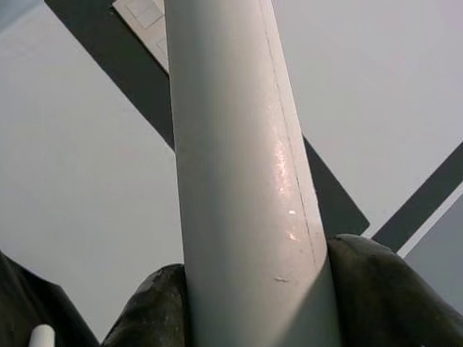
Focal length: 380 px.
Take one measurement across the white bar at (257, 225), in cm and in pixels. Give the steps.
True span ≈ 3.3 cm
Edges: (182, 230), (320, 221)
Apparent span = √((320 - 182)² + (230 - 221)²) = 138 px
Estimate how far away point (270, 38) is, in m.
0.108
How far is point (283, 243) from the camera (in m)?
0.082
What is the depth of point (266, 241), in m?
0.082
